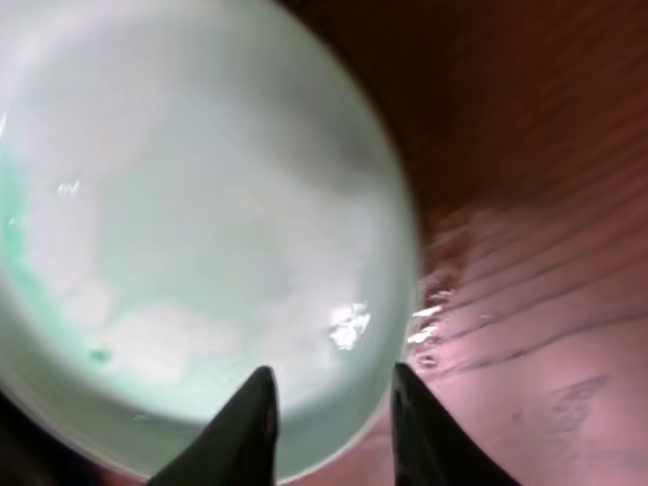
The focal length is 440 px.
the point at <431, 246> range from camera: 139 mm
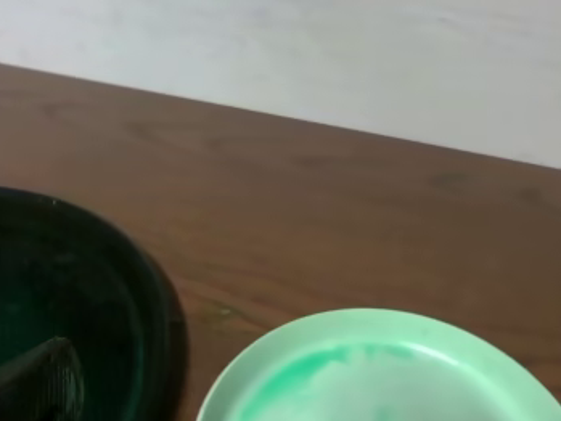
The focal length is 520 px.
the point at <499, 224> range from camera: 462 mm
